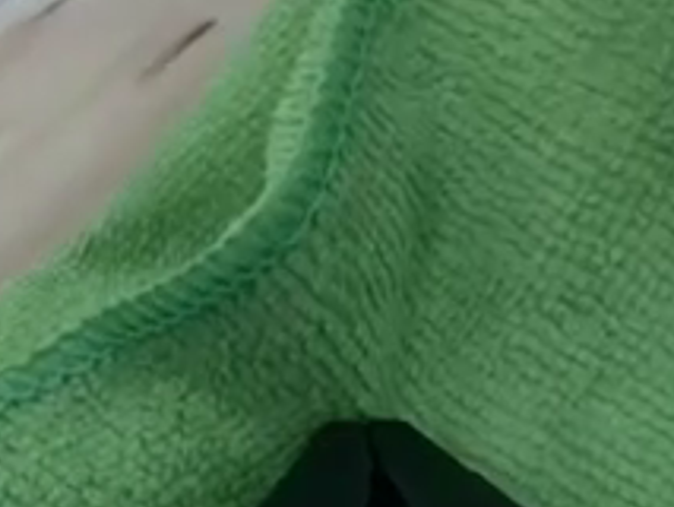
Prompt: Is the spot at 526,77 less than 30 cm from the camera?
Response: yes

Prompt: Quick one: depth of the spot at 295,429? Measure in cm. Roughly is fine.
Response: Its depth is about 11 cm.

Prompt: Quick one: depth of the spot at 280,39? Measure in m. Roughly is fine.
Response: Somewhere near 0.12 m.

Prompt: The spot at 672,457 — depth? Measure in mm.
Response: 103 mm.

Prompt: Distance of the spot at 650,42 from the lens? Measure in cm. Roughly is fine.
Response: That's 12 cm.

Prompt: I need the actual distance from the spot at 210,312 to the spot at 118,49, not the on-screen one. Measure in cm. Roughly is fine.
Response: It comes to 6 cm.

